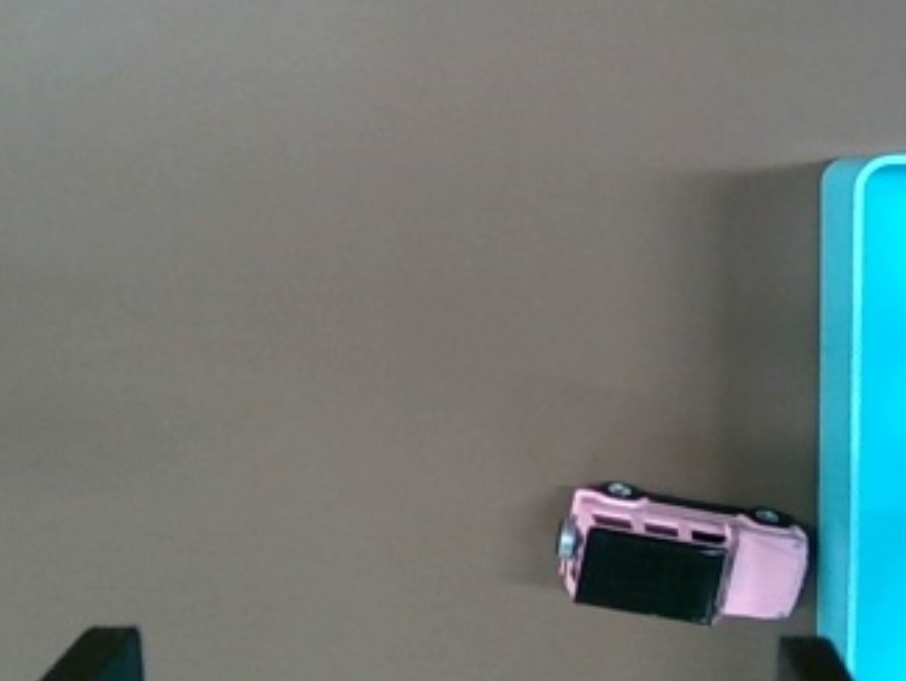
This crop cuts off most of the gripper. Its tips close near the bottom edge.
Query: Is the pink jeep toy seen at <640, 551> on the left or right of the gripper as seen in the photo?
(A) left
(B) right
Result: B
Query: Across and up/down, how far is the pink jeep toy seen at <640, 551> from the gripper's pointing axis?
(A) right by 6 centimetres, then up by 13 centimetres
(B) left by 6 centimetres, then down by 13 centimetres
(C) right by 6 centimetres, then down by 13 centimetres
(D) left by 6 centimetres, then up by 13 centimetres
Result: C
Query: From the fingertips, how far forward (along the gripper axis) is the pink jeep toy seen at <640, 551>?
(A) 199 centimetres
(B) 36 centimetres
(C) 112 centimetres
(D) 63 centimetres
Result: B
